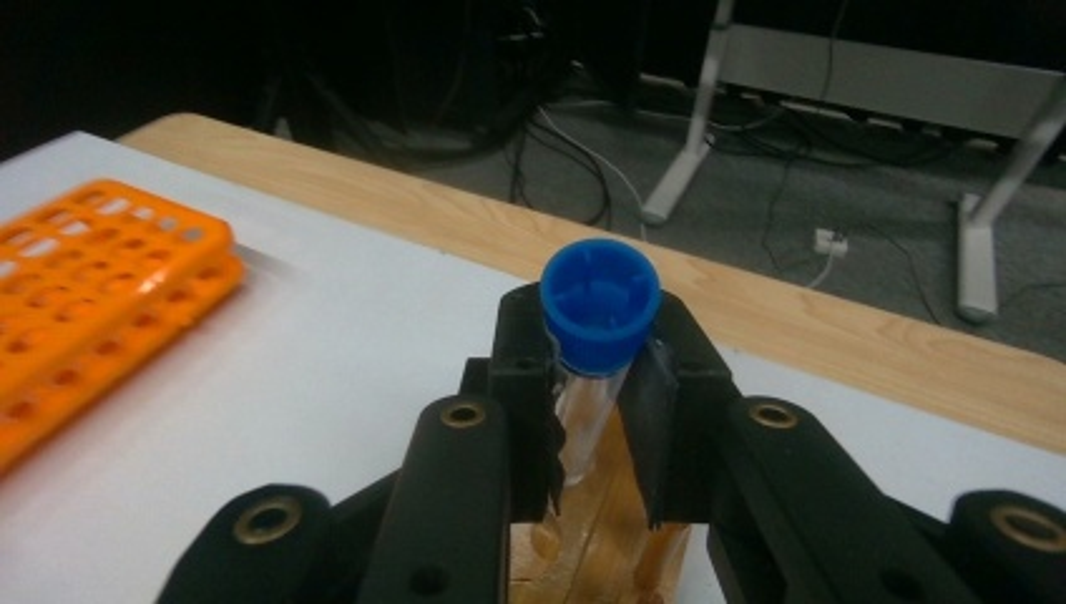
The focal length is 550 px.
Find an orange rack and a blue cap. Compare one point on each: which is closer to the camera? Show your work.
Orange rack: at (119, 265), depth ≈ 29.7 cm
Blue cap: at (602, 295), depth ≈ 9.0 cm
Comparison: 9.0 < 29.7
Answer: blue cap
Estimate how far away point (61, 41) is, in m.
1.030
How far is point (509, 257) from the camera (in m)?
0.409
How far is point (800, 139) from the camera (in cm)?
176.7
